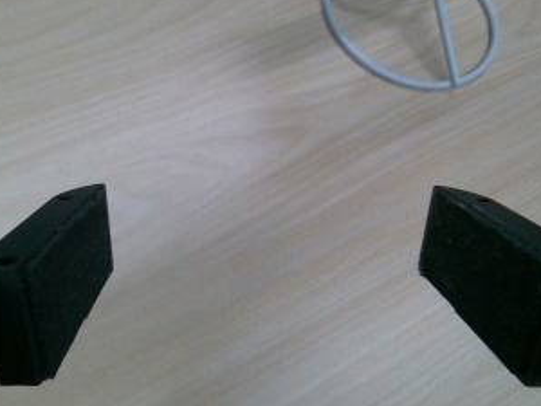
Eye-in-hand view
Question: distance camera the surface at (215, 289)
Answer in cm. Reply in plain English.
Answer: The estimated depth of the surface at (215, 289) from the camera is 21.0 cm.

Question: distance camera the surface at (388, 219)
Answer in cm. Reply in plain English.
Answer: The estimated depth of the surface at (388, 219) from the camera is 24.4 cm.

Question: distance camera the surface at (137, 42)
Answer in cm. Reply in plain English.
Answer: The estimated depth of the surface at (137, 42) from the camera is 24.9 cm.

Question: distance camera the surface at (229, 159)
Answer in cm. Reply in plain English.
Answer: The estimated depth of the surface at (229, 159) from the camera is 23.5 cm.

